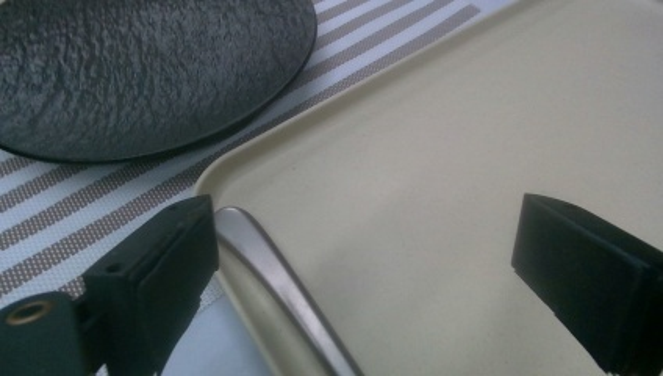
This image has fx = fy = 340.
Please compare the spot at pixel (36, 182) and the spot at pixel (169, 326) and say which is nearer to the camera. the spot at pixel (169, 326)
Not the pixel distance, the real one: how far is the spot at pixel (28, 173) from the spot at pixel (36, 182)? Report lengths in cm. 0.9 cm
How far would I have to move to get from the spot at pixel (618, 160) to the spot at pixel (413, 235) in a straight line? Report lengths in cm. 13.3 cm
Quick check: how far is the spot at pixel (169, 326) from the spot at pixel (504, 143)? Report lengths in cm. 19.0 cm
